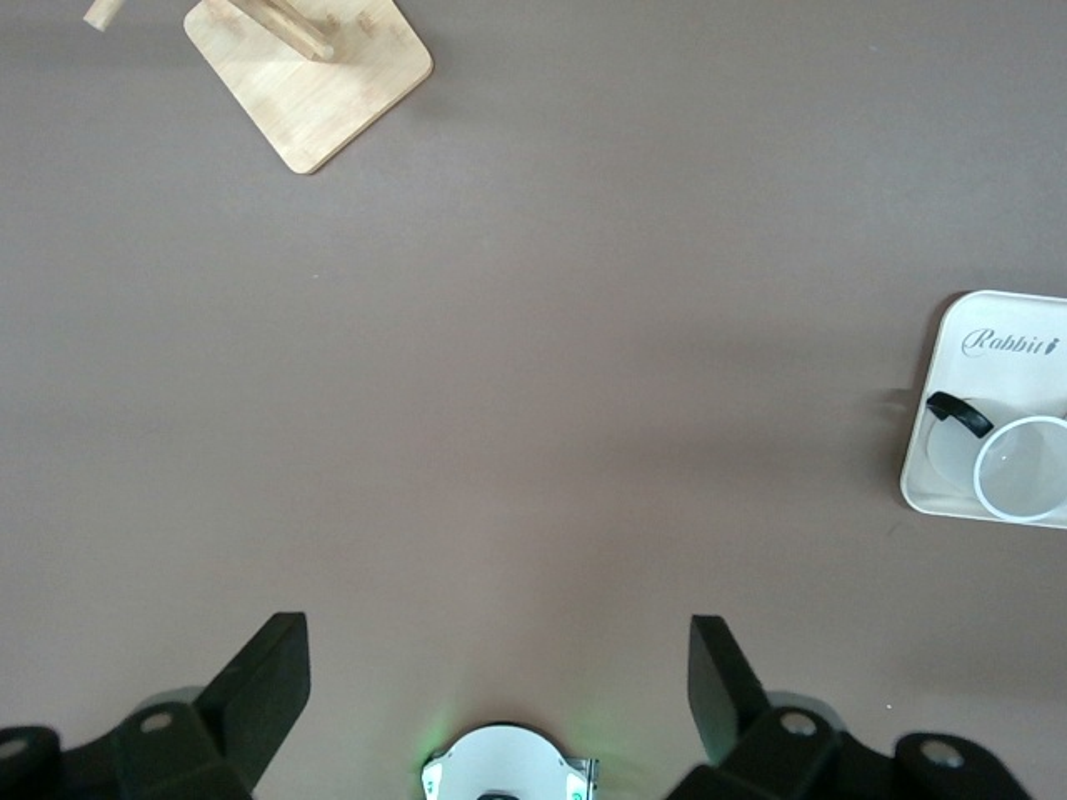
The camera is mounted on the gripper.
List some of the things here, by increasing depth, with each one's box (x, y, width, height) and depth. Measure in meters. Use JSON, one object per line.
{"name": "wooden mug rack", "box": [85, 0, 348, 173], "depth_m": 0.560}
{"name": "white tray", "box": [900, 290, 167, 232], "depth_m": 0.601}
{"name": "white mug", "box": [925, 392, 142, 131], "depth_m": 0.618}

